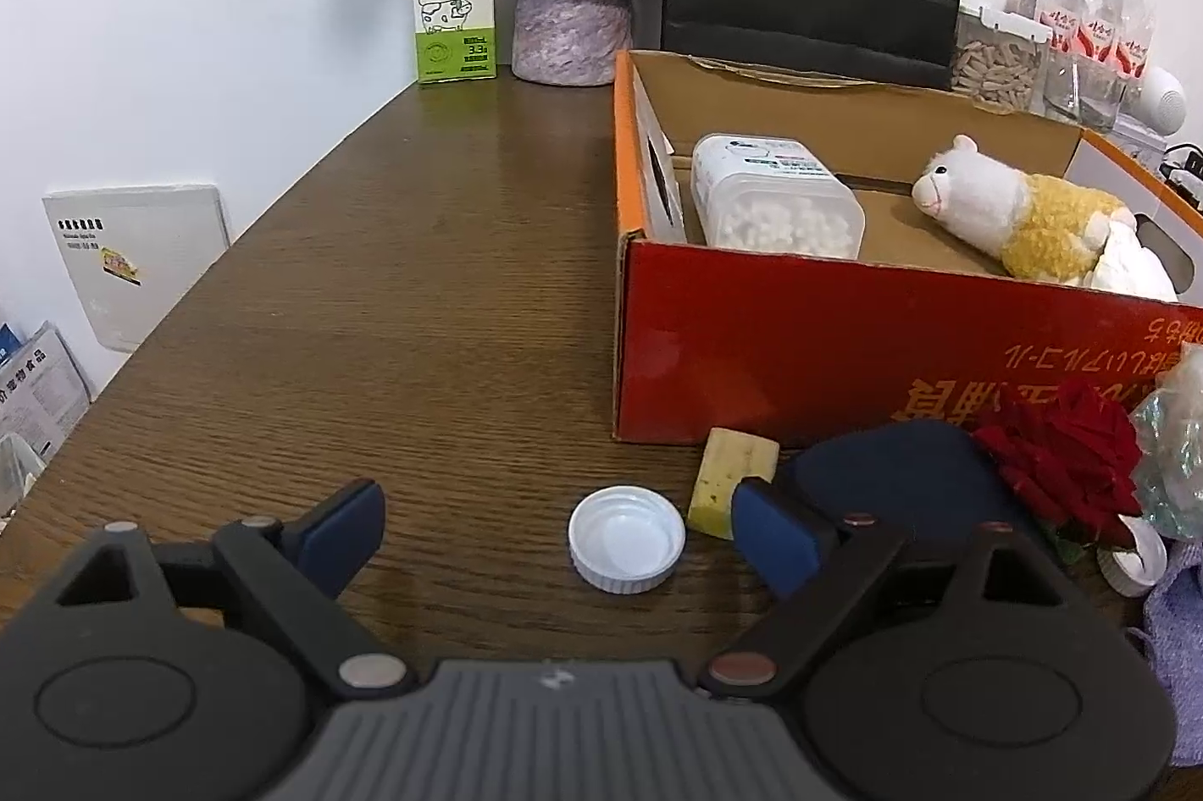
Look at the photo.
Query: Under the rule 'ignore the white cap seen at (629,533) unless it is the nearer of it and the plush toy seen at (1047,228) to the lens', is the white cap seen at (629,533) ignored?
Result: No.
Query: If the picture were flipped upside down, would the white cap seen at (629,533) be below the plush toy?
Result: No.
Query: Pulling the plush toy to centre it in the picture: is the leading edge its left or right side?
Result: Left.
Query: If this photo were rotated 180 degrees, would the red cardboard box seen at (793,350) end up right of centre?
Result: No.
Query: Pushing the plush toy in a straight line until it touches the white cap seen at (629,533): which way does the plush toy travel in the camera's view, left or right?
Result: Left.
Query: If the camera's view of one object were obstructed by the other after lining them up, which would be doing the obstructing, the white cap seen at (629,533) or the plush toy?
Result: The white cap.
